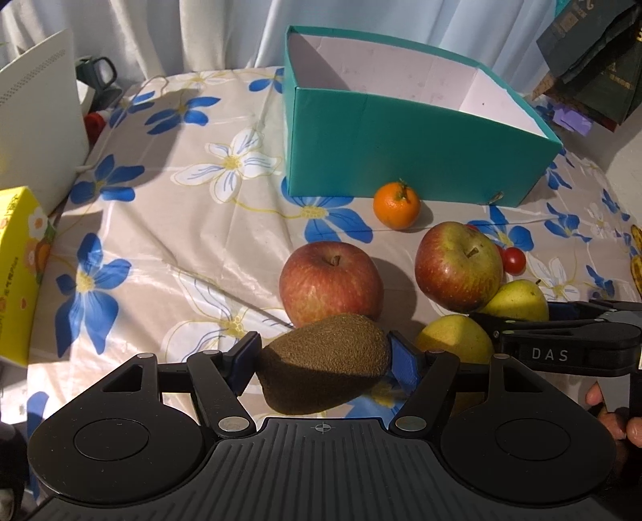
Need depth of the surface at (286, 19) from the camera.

Its depth is about 0.344m.

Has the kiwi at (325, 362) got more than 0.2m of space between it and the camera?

No

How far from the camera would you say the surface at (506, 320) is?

The camera is 0.160m from the surface at (506, 320).

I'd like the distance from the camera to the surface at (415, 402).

I'd estimate 0.070m.

